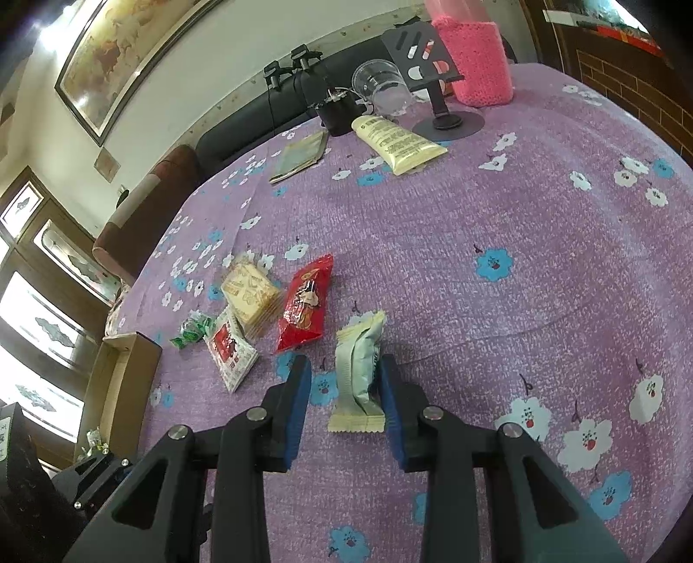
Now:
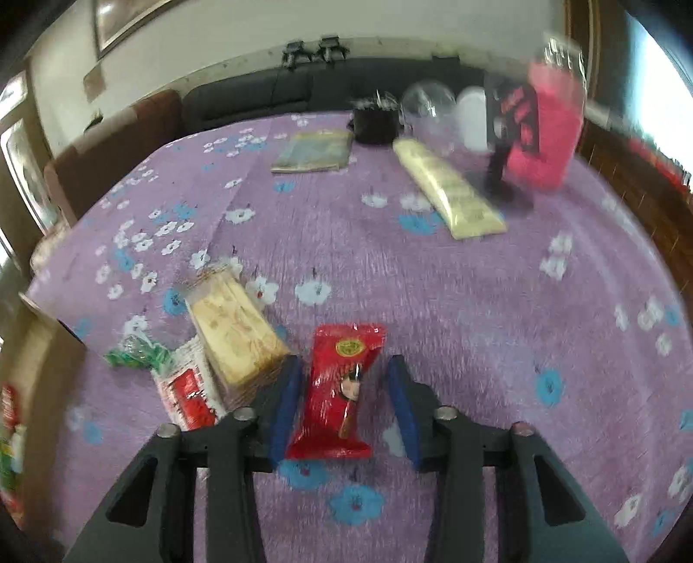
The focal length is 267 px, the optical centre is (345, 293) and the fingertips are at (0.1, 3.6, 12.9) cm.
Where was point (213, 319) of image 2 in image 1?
[236, 290]
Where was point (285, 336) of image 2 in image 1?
[279, 285]
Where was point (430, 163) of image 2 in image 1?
[375, 127]
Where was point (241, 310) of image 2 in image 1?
[251, 277]
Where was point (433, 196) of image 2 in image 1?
[380, 152]
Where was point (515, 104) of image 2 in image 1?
[419, 45]
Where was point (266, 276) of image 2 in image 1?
[267, 252]
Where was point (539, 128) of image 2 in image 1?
[450, 53]
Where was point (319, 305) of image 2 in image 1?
[300, 258]
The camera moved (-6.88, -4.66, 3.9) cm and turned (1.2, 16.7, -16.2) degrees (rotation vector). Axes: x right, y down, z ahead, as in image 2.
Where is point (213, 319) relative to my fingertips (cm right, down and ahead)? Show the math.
Match in image 1: (236, 290)
Lens distortion: small
With the camera's turn undone = (236, 290) rotated by (-1.2, -16.7, 16.2) degrees = (137, 247)
Shift in x = 137 - 213 = -76 px
Pixels from centre = 137 - 345 = -208 px
Depth = (focal length * move right - pixels from centre * move ahead) / shift = (267 * (-6.88) - (-208) * 3.9) / (-76) = (-1836.96 - (-811.2)) / (-76) = -1025.76 / (-76) = 13.5 cm
Right of the camera ≈ -7.3 cm
Down from the camera ≈ 1.5 cm
Offset = (right, down, depth) - fingertips = (-7.3, 1.5, 13.5) - (0.1, 3.6, 12.9) = (-7.4, -2.1, 0.6) cm
If I closed now, would that point be between the fingertips? no
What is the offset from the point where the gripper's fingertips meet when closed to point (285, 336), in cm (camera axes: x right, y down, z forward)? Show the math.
Match in image 1: (279, 285)
Lens distortion: small
With the camera's turn undone = (279, 285) rotated by (-1.2, -16.7, 16.2) degrees = (193, 258)
Shift in x = 193 - 285 = -92 px
Pixels from centre = 193 - 345 = -152 px
Depth = (focal length * move right - pixels from centre * move ahead) / shift = (267 * (-6.88) - (-152) * 3.9) / (-92) = (-1836.96 - (-592.8)) / (-92) = -1244.16 / (-92) = 13.5 cm
Right of the camera = (x - centre x) * depth / focal length = (285 - 345) * 13.5 / 267 = -3.0 cm
Down from the camera = (y - centre y) * depth / focal length = (336 - 293) * 13.5 / 267 = 2.2 cm
Offset = (right, down, depth) - fingertips = (-3.0, 2.2, 13.5) - (0.1, 3.6, 12.9) = (-3.1, -1.4, 0.6) cm
If I closed now, would that point be between the fingertips? maybe
